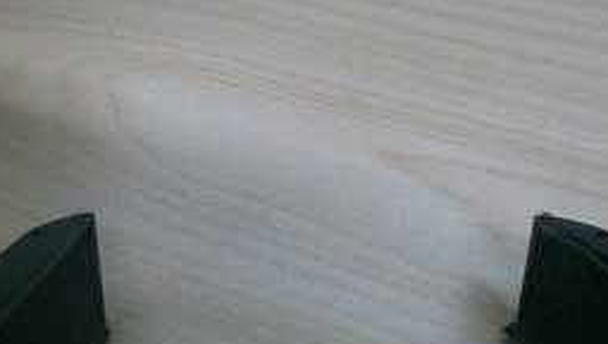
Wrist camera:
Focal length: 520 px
> What is the true 3D distance from the spot at pixel <375, 41> to the spot at pixel <358, 189> (cm)? No need to be exact. Leave out the unit.
5
> does the camera sit more than 30cm from the spot at pixel <211, 261>
Yes or no?
No.
> Is the spot at pixel <389, 271> less than 6cm away from where the picture was taken? Yes or no?
No.
> Depth to the spot at pixel <542, 273>, please. (Unit: cm) No need to be exact. Leave out the unit.
9
> How much distance lies between the spot at pixel <542, 273> and the spot at pixel <232, 206>, point to point (cm)? No need to be exact. Leave out the unit.
6
> Estimate depth: the spot at pixel <358, 189>. (Unit: cm) No need to be exact. Leave out the unit.
12
